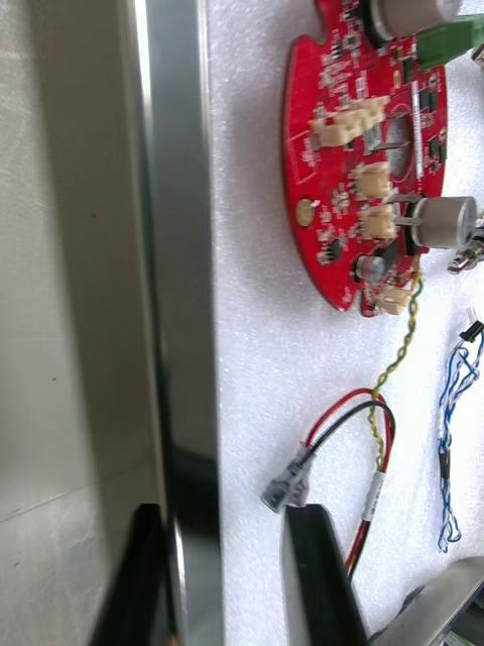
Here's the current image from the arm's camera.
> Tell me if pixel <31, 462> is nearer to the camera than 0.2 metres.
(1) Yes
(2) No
(1) Yes
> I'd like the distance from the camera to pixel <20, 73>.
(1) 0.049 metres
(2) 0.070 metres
(2) 0.070 metres
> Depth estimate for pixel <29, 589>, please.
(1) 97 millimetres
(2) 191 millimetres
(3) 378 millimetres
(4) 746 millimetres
(1) 97 millimetres
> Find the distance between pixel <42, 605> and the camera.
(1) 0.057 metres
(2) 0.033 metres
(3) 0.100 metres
(3) 0.100 metres
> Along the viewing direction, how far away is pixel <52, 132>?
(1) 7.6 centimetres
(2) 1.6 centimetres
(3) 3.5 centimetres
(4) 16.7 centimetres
(1) 7.6 centimetres
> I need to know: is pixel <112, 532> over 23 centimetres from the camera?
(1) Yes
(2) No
(2) No
